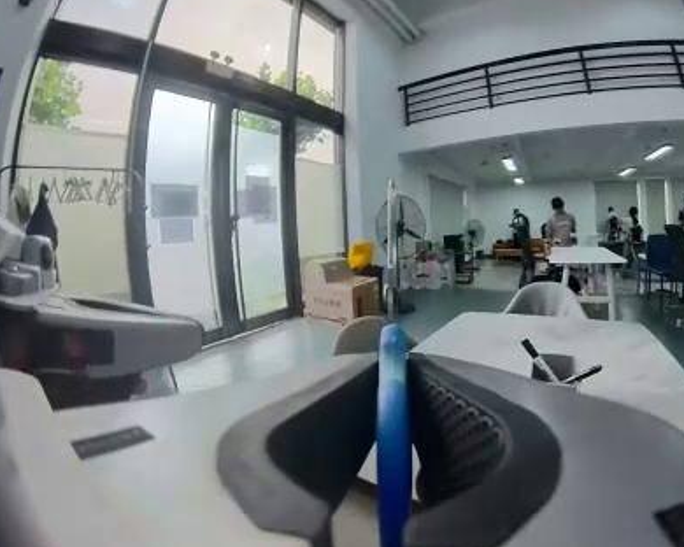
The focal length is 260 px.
The picture puts the spot at pixel x=320, y=351 at a depth of 2.27 m.
In this photo, of the spot at pixel x=279, y=328 and the scissors at pixel x=393, y=460, the more distant one is the spot at pixel x=279, y=328.
The range from the camera to the spot at pixel x=348, y=58 is 3.10 m.
